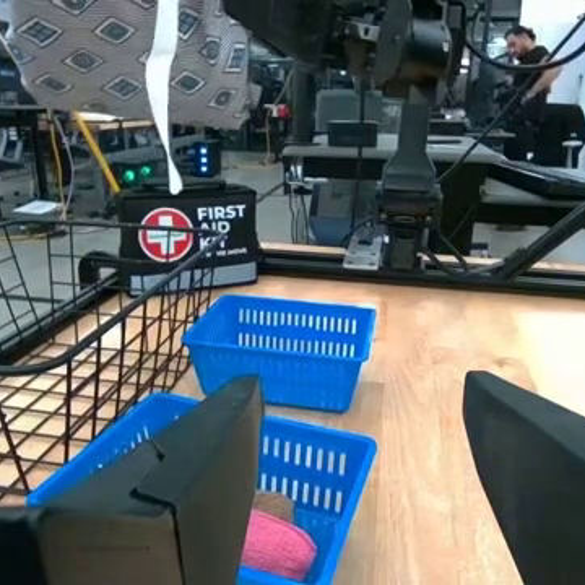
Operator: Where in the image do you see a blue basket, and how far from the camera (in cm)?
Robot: 280,463, 32.0cm
